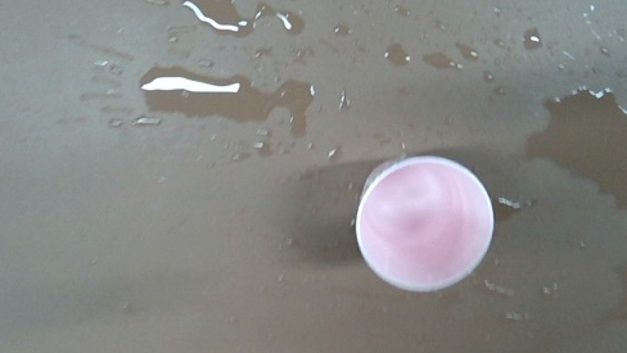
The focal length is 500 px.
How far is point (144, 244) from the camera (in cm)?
37.2
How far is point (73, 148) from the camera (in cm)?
35.3
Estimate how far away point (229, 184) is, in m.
0.36
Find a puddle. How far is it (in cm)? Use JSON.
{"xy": [174, 90], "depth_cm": 34.1}
